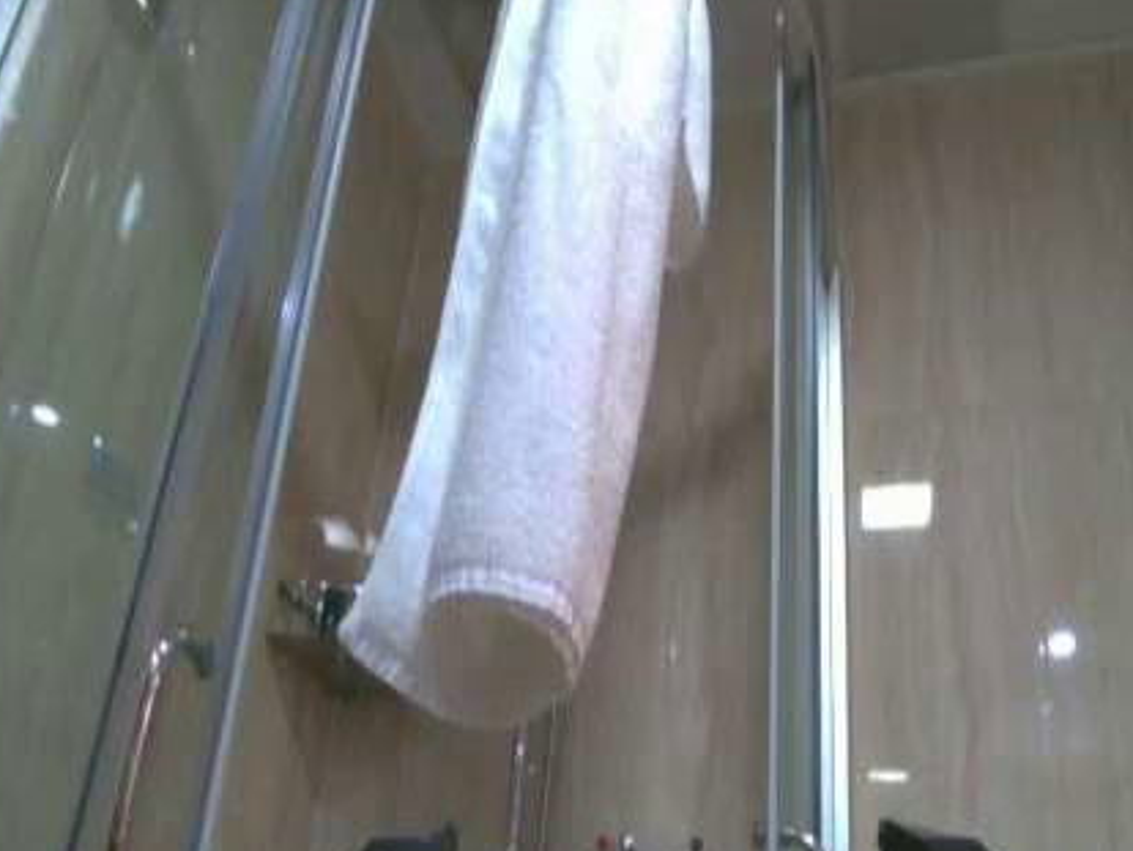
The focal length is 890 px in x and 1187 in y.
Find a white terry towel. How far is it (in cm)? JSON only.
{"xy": [480, 603], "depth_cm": 54.7}
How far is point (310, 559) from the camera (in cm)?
148.1
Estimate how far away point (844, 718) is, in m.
1.028
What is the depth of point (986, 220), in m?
1.617
